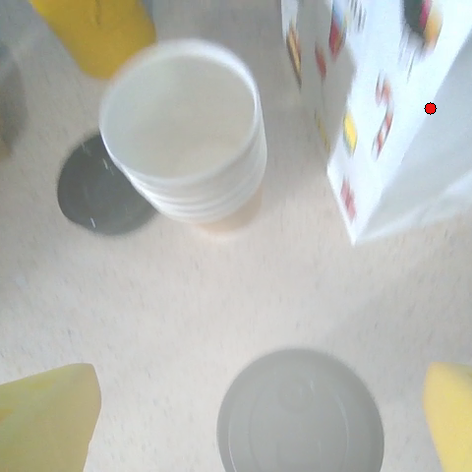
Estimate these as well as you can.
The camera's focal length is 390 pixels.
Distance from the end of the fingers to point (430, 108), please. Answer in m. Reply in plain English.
0.111 meters from the fingertips.
